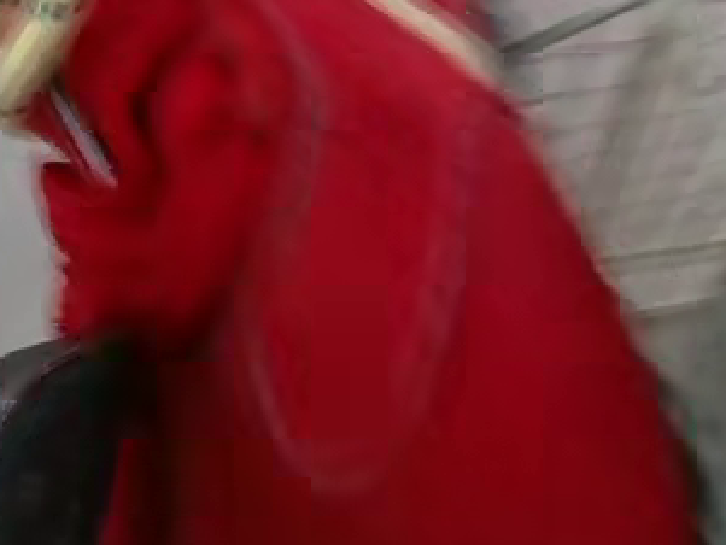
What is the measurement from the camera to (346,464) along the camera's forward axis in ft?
0.268

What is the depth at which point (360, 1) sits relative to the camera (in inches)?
3.60

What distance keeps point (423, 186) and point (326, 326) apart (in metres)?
0.015

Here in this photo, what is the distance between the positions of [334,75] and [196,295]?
0.025 meters

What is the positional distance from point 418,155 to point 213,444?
0.034 meters

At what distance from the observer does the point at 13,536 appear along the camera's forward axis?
71mm

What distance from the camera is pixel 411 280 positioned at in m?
0.081

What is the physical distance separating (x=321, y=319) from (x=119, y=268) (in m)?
0.027

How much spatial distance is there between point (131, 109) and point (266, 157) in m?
0.016

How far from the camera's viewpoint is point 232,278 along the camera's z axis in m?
0.091

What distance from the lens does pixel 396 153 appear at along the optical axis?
0.084 metres

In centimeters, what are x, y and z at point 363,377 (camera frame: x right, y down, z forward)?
(0.0, 0.9, 8.2)

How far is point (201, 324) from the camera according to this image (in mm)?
94

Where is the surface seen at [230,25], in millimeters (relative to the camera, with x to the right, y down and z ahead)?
(-13, -24, 90)

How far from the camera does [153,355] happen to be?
100 mm

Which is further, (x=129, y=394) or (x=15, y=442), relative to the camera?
(x=129, y=394)

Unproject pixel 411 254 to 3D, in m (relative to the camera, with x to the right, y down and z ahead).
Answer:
(0.004, -0.002, 0.082)

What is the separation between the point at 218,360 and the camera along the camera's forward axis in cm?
9.2
